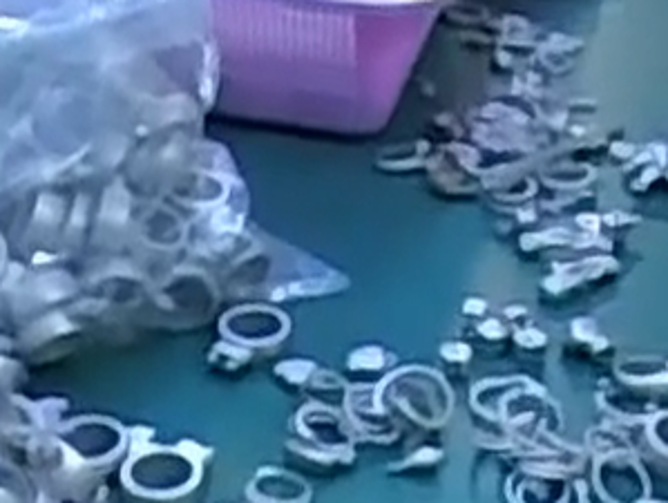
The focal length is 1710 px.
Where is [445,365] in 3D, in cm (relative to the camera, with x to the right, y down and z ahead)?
(3.8, 3.9, 58.5)

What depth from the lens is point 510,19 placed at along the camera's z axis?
0.799 meters

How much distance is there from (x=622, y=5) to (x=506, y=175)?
18.2 cm

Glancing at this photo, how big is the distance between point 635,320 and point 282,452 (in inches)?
5.55

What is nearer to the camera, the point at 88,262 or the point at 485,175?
the point at 88,262

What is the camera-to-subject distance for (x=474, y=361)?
590 mm

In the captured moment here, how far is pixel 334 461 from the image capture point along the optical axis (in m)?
0.547

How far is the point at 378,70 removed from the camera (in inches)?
27.00

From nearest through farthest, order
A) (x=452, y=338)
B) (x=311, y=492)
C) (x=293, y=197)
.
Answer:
(x=311, y=492) → (x=452, y=338) → (x=293, y=197)

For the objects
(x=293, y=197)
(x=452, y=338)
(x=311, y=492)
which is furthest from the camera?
(x=293, y=197)

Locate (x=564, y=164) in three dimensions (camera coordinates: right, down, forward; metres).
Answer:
(0.094, -0.036, 0.696)

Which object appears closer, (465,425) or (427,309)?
(465,425)

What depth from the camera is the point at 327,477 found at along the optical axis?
1.785 ft

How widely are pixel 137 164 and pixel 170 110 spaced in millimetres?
34

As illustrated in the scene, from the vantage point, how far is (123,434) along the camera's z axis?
54.2cm

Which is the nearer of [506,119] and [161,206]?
[161,206]

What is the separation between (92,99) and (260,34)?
10.6 centimetres

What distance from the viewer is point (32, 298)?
57.1 centimetres

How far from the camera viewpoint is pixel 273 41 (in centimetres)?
68.1

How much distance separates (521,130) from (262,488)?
0.792ft

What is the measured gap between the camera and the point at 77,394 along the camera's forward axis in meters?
0.560

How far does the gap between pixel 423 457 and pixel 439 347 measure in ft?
0.181

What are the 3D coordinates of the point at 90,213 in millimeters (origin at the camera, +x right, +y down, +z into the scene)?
(-86, -13, 606)
